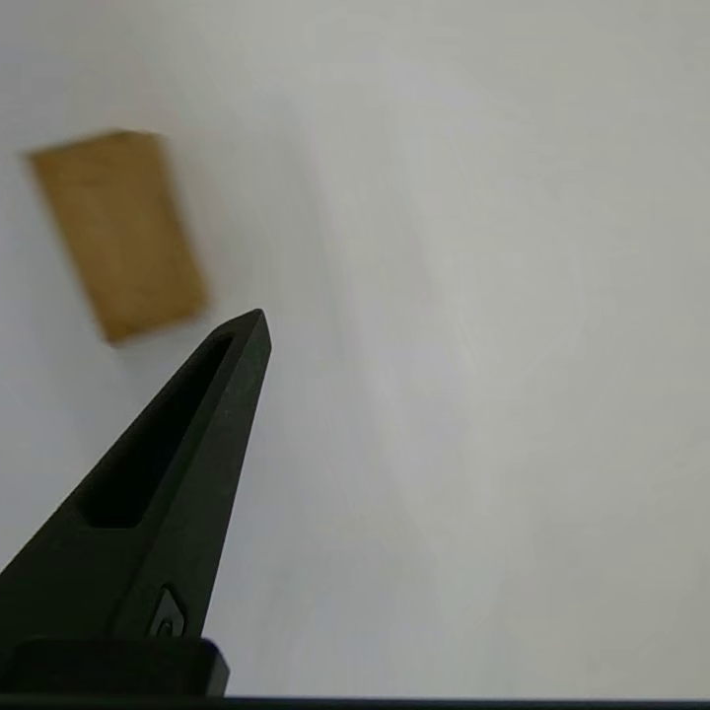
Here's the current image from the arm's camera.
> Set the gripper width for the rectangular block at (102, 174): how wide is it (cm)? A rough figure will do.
3 centimeters.
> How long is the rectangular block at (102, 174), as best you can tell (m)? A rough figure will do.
0.05 meters.
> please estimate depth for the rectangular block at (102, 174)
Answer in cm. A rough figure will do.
16 centimeters.
